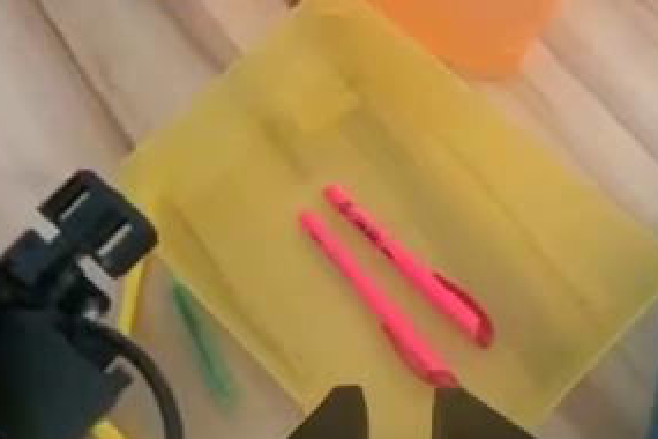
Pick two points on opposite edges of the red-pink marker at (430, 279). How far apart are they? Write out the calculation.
Physical size ≈ 13.4 cm
Opposite edges: (335, 186), (491, 339)
Apparent size = √((491 - 335)² + (339 - 186)²) = 219 px
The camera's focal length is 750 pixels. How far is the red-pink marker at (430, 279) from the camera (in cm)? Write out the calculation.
Depth = focal length · physical size / apparent size = 750 · 13.4 / 219 = 45.9 cm
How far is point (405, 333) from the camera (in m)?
0.43
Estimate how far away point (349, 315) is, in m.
0.45
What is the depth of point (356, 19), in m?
0.44
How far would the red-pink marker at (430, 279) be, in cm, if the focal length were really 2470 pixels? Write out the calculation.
Depth = focal length · physical size / apparent size = 2470 · 13.4 / 219 = 151.1 cm
